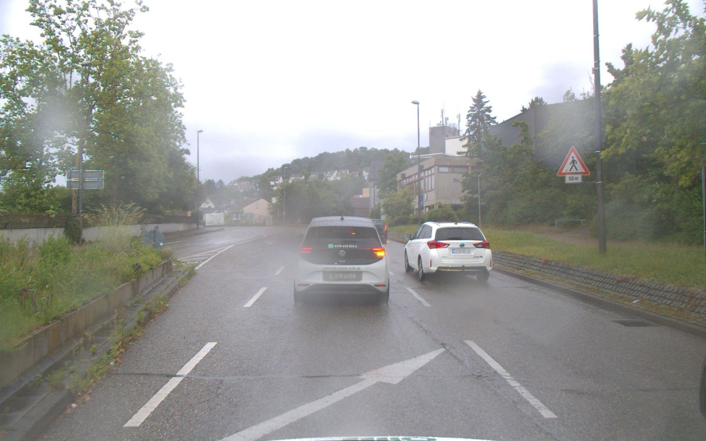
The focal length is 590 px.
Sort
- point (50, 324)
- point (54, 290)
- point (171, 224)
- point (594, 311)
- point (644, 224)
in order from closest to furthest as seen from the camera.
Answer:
point (50, 324) < point (54, 290) < point (594, 311) < point (644, 224) < point (171, 224)

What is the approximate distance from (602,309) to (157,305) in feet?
24.6

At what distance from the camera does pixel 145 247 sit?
14735 millimetres

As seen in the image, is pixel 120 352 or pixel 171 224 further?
pixel 171 224

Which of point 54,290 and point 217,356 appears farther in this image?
point 54,290

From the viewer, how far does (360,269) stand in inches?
395

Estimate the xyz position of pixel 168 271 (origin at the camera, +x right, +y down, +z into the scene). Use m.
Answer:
(-4.64, 1.25, 14.44)

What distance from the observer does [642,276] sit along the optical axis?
11.3 metres

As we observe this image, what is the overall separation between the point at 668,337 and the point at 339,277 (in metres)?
4.95

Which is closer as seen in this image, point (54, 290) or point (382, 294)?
point (54, 290)

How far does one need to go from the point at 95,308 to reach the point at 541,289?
939 centimetres

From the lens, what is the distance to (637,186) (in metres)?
33.8

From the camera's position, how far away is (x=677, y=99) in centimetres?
1424

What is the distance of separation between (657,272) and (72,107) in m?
43.1

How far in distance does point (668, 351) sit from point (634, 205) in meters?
26.9

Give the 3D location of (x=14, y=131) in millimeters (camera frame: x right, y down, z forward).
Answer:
(-24797, -5858, 42816)

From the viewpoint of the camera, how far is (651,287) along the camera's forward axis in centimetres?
1068

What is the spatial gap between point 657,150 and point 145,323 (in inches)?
480

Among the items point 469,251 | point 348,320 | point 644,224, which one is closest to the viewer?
point 348,320

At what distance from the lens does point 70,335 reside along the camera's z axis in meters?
6.36

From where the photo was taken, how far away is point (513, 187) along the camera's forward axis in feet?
151

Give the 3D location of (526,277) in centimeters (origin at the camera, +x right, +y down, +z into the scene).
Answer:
(441, 152, 1568)

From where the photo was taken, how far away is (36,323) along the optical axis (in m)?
5.60
